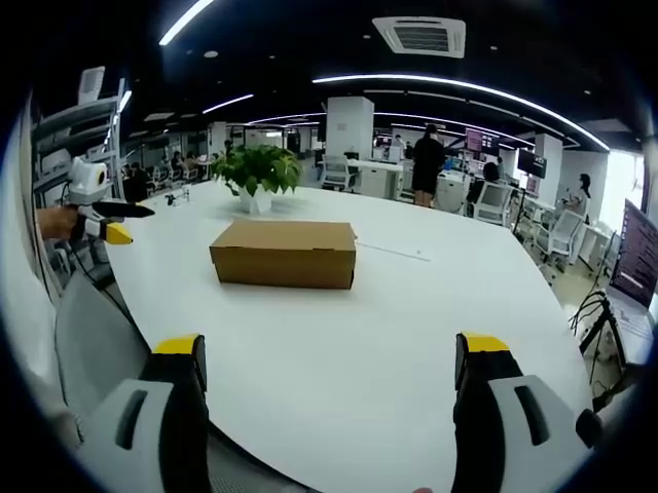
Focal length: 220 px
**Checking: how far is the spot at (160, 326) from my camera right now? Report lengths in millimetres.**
291 millimetres

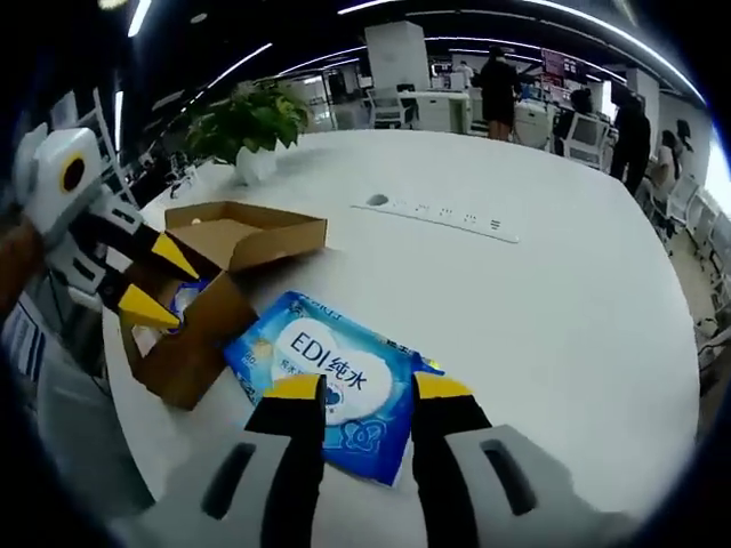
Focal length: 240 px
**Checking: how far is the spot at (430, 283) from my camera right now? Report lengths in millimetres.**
274 millimetres

